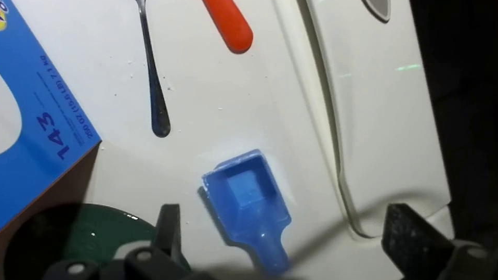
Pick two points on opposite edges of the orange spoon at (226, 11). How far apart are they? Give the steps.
Real span ≈ 2.2 cm
Endpoints: (212, 19), (236, 6)
Span in the image = √((236 - 212)² + (19 - 6)²) = 27 px
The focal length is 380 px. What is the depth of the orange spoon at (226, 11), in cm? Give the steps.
Distance from the camera = focal length · real span / span in the image = 380 · 2.2 / 27 = 31.0 cm
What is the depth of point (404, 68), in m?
0.379
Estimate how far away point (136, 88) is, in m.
0.358
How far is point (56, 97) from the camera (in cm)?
33.3
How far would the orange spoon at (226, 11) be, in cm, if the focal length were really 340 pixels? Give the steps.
Distance from the camera = focal length · real span / span in the image = 340 · 2.2 / 27 = 27.7 cm
